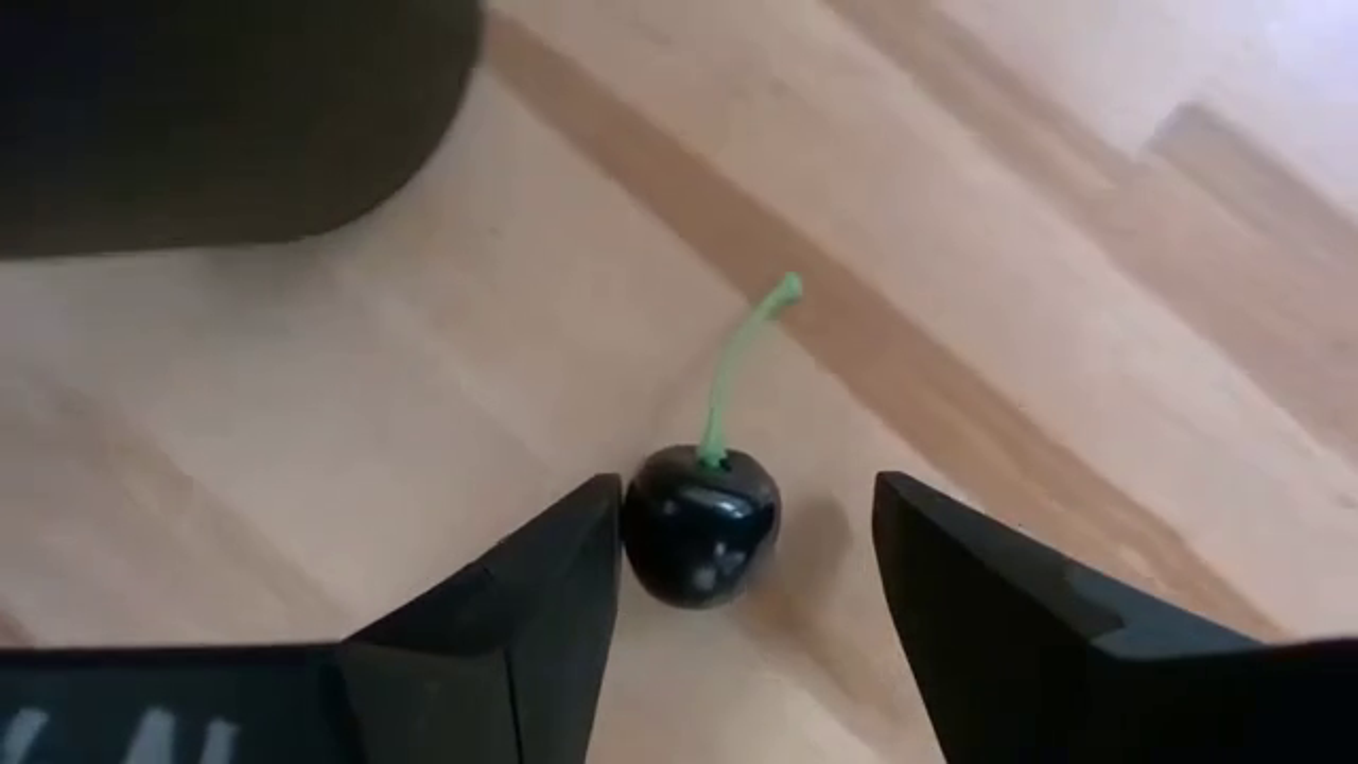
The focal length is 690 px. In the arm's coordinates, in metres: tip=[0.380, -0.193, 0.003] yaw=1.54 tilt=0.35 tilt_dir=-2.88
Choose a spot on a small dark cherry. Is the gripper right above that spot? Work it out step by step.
Small dark cherry: at (701, 533)
Where the gripper would land: (758, 499)
Offset right in the image ≈ -0.009 m
Offset up in the image ≈ -0.003 m
Image right, in the arm's axes = (cos(yaw), sin(yaw)) = (cos(1.54), sin(1.54)) = (0.031, 1.000)
Image up, in the arm's axes = (-sin(yaw), cos(yaw)) = (-1.000, 0.031)
Move = offset right × image right + offset up × image up = -0.009 × (0.031, 1.000) + (-0.003) × (-1.000, 0.031) = (0.003, -0.009) m
New position = tip + move = (0.380, -0.193) + (0.003, -0.009) = (0.383, -0.202) m
Distance to move = √(0.003² + (-0.009)²) = 0.009 m
Lined up (within 0.02 m)? 0.009 < 0.02, so yes
